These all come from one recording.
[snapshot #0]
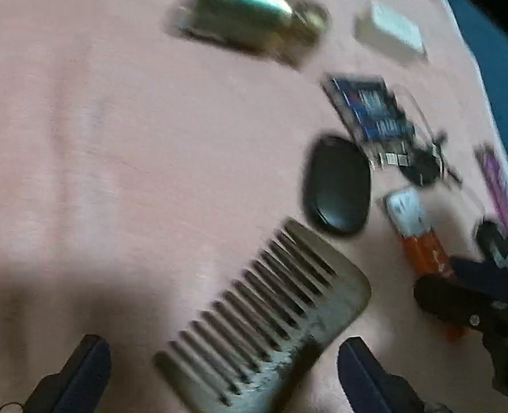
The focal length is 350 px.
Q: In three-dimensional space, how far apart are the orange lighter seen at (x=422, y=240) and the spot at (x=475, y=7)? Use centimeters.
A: Going straight from the orange lighter seen at (x=422, y=240) to the spot at (x=475, y=7) covers 48.8 centimeters.
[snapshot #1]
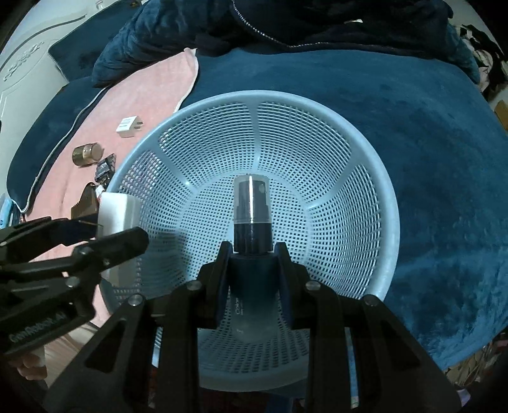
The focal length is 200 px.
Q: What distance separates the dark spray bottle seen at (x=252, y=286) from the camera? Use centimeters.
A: Along the camera's viewing axis, the dark spray bottle seen at (x=252, y=286) is 9.5 centimeters out.
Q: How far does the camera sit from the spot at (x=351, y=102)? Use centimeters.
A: Relative to the camera, the spot at (x=351, y=102) sits at a depth of 24.5 centimeters.
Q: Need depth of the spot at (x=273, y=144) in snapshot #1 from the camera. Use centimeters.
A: Seen from the camera, the spot at (x=273, y=144) in snapshot #1 lies at a depth of 21.5 centimeters.
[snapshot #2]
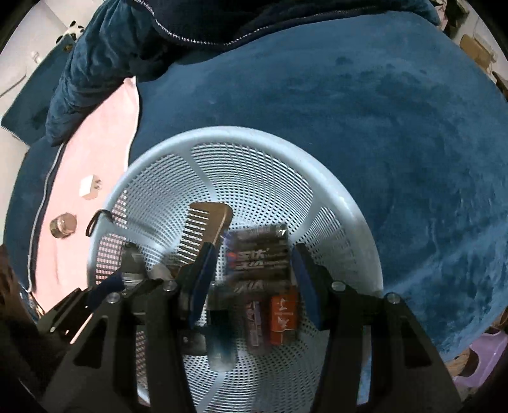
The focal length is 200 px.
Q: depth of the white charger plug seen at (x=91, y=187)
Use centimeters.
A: From the lens, the white charger plug seen at (x=91, y=187) is about 27.1 centimeters away.
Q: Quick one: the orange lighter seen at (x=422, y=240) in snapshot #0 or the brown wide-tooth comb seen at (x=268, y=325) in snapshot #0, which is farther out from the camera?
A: Depth comparison of the brown wide-tooth comb seen at (x=268, y=325) in snapshot #0 and the orange lighter seen at (x=422, y=240) in snapshot #0: the farther is the orange lighter.
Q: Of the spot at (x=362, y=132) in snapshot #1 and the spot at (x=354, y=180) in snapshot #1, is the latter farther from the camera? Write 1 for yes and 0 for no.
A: 0
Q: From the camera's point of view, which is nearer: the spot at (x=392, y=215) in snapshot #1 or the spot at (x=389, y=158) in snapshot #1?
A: Out of the spot at (x=392, y=215) in snapshot #1 and the spot at (x=389, y=158) in snapshot #1, closest to the camera is the spot at (x=392, y=215) in snapshot #1.
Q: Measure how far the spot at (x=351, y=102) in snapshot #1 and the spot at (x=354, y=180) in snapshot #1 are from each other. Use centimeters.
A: The direct distance between the spot at (x=351, y=102) in snapshot #1 and the spot at (x=354, y=180) in snapshot #1 works out to 18.4 centimeters.
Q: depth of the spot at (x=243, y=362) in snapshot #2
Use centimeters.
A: Looking through the camera, the spot at (x=243, y=362) in snapshot #2 is about 14.5 centimeters away.
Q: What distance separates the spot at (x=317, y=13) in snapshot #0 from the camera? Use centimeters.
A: The distance between the lens and the spot at (x=317, y=13) in snapshot #0 is 17.8 centimeters.
